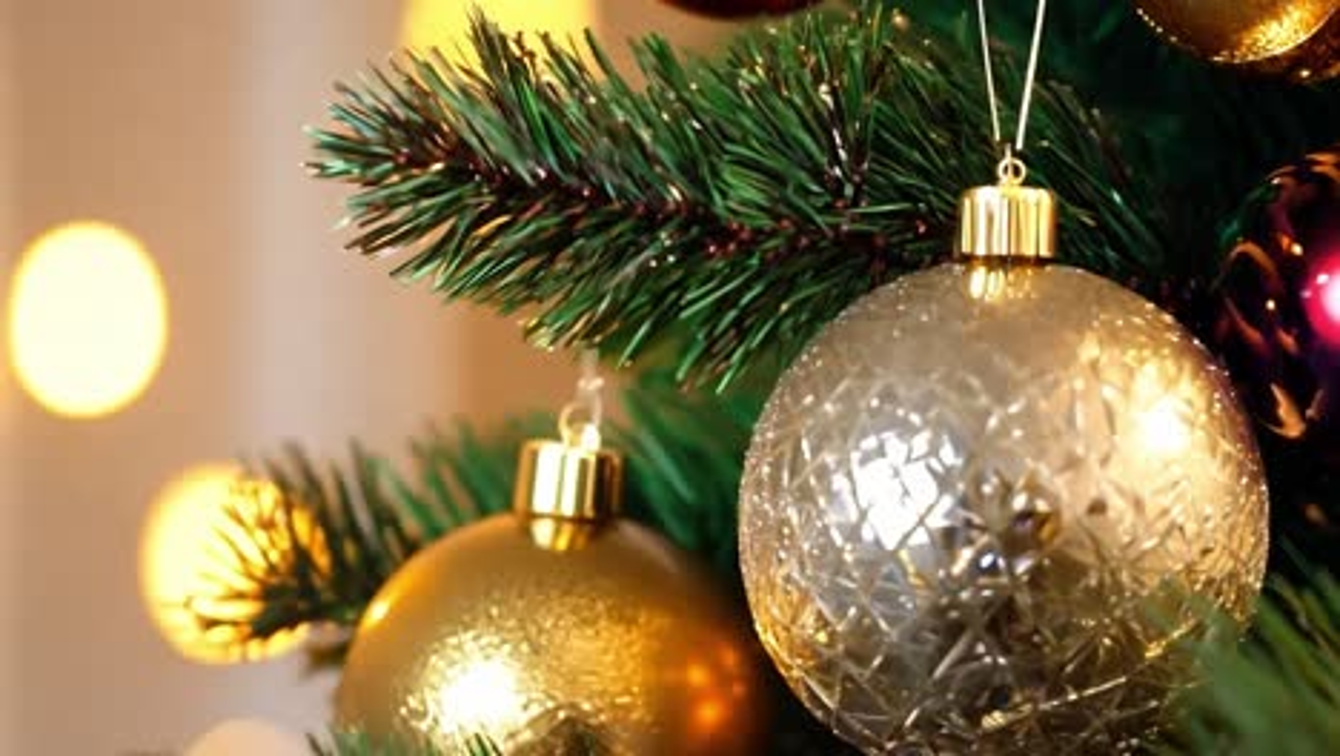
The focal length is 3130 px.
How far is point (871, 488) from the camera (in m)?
0.43
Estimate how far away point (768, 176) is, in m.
0.48
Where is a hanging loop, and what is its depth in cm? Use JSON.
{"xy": [585, 408], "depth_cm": 58.8}
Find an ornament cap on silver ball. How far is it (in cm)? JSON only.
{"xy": [1009, 219], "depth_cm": 44.4}
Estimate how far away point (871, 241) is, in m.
0.49
